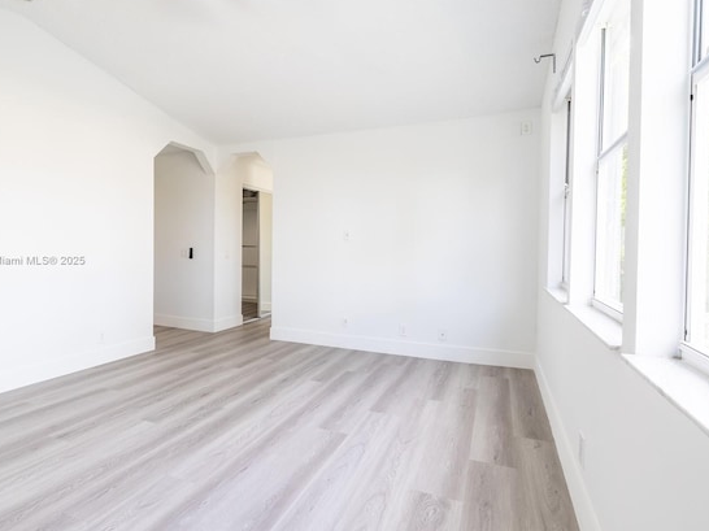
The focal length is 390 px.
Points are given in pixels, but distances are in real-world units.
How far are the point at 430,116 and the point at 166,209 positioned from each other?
3984mm

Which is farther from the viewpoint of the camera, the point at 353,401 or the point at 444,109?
the point at 444,109

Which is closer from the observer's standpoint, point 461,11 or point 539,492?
point 539,492

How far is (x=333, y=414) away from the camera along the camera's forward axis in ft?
9.27

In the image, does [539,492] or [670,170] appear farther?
[539,492]

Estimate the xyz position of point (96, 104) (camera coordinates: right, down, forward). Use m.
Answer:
(-2.61, -1.63, 3.74)

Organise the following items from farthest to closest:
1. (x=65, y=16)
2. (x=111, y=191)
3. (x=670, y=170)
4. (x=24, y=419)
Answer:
(x=111, y=191), (x=65, y=16), (x=24, y=419), (x=670, y=170)

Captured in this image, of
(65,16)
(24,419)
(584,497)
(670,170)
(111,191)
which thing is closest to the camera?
(670,170)

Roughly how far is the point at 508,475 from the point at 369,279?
109 inches

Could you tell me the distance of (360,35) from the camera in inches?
120

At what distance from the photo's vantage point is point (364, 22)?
9.51ft

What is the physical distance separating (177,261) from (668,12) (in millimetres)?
5745

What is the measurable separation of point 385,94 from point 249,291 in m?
5.29

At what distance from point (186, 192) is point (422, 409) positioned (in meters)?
4.45

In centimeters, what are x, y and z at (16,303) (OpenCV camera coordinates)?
(-292, 32, 317)

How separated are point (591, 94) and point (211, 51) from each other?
9.86 ft

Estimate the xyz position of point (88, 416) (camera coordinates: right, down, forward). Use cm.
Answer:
(-191, 108, 268)

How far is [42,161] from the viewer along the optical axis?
10.9 feet

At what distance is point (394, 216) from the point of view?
449cm

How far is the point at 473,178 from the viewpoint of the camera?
165 inches

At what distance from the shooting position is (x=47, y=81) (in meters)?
3.32

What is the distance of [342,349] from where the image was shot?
4.69m

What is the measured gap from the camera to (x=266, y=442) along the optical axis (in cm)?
239
